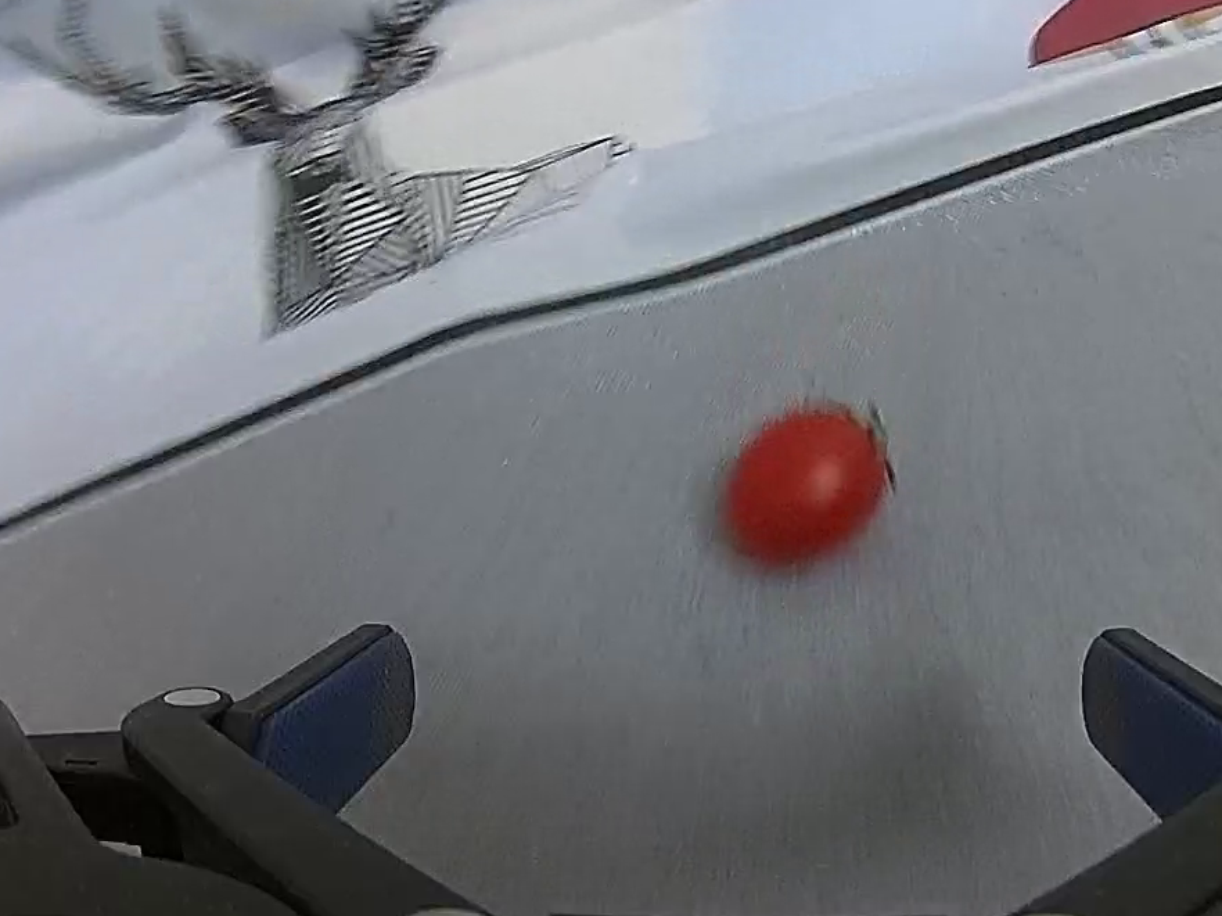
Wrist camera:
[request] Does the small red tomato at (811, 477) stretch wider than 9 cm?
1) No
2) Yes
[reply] 1)
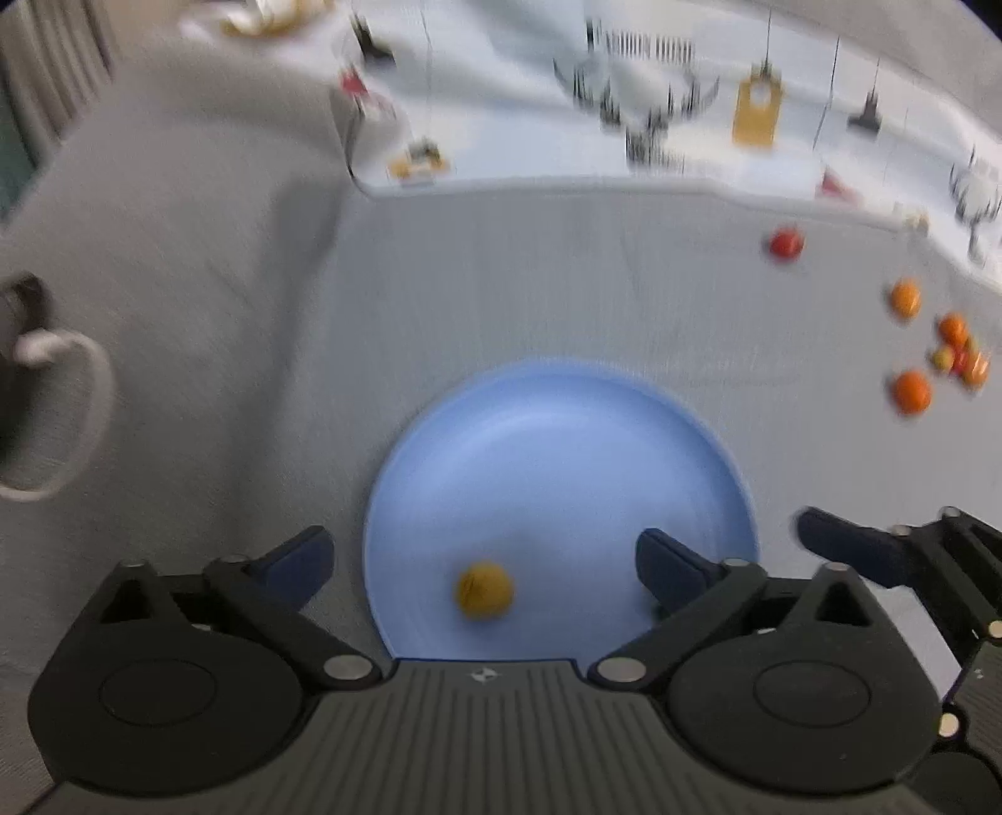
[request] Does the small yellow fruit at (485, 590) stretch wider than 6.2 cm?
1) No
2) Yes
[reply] 1)
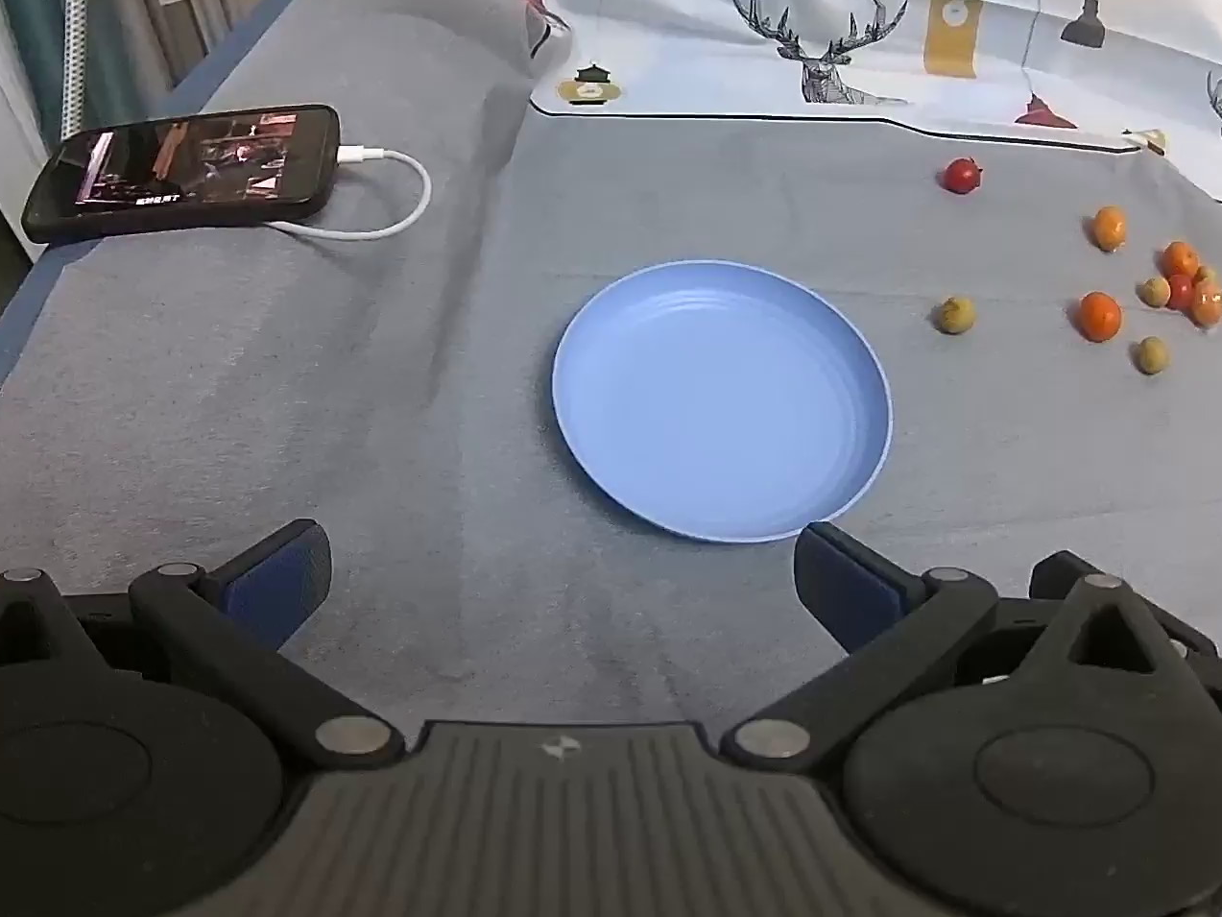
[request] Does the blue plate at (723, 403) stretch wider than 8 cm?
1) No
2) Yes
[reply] 2)
